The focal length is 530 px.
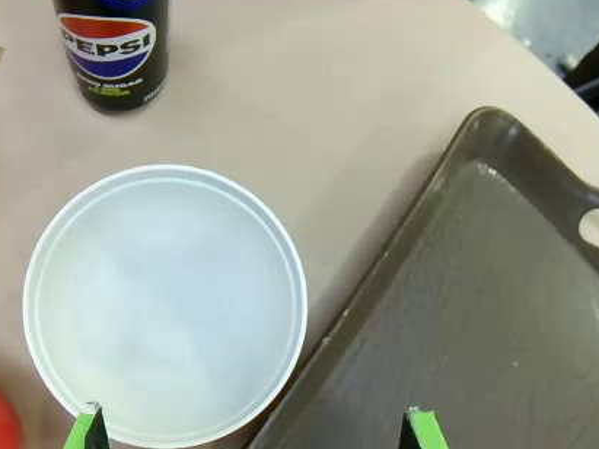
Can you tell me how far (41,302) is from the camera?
0.193 metres

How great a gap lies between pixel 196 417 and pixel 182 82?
6.78 inches

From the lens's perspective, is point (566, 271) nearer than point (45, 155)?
No

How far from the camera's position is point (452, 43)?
32.3cm

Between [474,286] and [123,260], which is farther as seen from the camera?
[474,286]

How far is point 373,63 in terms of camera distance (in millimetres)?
304

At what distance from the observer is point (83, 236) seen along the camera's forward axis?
0.215 meters

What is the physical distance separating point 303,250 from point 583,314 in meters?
0.179

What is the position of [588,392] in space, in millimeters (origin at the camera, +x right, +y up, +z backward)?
(179, -97, -279)

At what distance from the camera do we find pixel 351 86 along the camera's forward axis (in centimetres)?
29.6

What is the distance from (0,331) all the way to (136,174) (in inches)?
4.16

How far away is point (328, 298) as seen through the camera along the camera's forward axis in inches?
10.29

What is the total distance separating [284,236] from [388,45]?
0.161 meters

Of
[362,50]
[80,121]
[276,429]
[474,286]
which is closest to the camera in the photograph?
[276,429]

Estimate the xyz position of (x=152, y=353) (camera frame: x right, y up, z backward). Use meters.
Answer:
(-0.068, -0.060, -0.235)

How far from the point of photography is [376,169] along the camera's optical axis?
28.6 cm

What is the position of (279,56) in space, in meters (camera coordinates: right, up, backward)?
(-0.010, 0.096, -0.291)

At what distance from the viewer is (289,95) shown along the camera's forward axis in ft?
0.938

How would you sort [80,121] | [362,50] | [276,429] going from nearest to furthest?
[276,429]
[80,121]
[362,50]

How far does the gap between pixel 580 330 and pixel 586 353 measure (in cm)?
1.5

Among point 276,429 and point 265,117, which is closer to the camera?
point 276,429

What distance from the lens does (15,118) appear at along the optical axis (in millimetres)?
248

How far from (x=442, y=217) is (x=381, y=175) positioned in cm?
4.1
